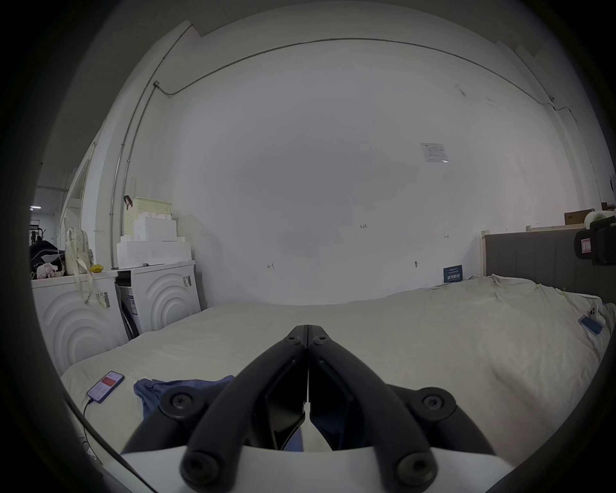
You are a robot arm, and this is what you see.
The real-world distance between point x=420, y=178 and point x=367, y=233 is approximately 56.7 cm.
The camera sees point x=304, y=215 at a depth of 119.4 cm.
The depth of point x=367, y=233 is 113.3 cm.
Point x=328, y=127 lies at roughly 115.8 cm from the camera.
Seen from the camera, point x=420, y=178 lies at a depth of 106.9 cm.
The camera depth at point x=427, y=229 is 106.9 cm.
From the viewpoint of this photo, point x=395, y=200 is 110.2 cm away.
